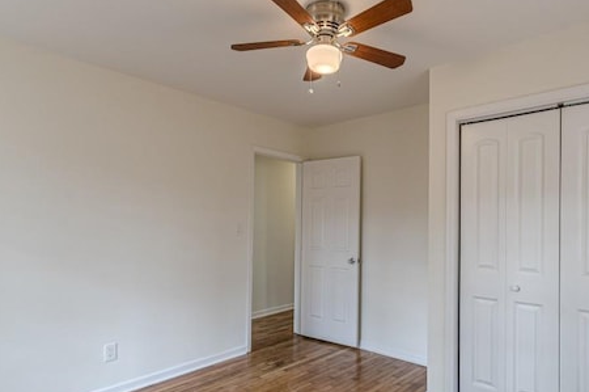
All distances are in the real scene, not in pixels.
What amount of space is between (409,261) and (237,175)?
1910 millimetres

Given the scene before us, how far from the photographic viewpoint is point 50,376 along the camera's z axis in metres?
2.76

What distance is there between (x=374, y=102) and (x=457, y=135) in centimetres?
115

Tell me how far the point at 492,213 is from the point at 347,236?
73.4 inches

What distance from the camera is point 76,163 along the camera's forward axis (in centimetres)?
300

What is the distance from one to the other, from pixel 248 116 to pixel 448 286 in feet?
8.52

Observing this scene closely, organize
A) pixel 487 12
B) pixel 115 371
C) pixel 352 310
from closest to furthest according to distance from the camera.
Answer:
1. pixel 487 12
2. pixel 115 371
3. pixel 352 310

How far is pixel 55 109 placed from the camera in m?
2.93

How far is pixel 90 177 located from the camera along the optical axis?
10.0 ft

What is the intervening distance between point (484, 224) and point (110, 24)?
2667mm

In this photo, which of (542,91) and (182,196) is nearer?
(542,91)

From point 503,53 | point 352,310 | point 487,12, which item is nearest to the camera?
point 487,12

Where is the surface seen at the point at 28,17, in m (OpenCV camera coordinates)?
(-1.50, -1.00, 2.47)

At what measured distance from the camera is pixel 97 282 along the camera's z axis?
304cm

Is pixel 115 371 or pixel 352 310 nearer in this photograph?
pixel 115 371

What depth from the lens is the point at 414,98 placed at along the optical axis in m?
3.57

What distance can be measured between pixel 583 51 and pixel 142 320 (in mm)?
3623

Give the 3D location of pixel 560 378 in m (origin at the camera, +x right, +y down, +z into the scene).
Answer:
(1.63, 1.11, 2.17)

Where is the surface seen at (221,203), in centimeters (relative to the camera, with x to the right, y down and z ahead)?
(-69, 9, 386)

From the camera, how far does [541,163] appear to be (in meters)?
2.36

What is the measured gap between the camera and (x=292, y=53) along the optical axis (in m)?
2.73

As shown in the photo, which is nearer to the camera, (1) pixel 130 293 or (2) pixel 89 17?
(2) pixel 89 17

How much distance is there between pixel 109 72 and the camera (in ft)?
10.5
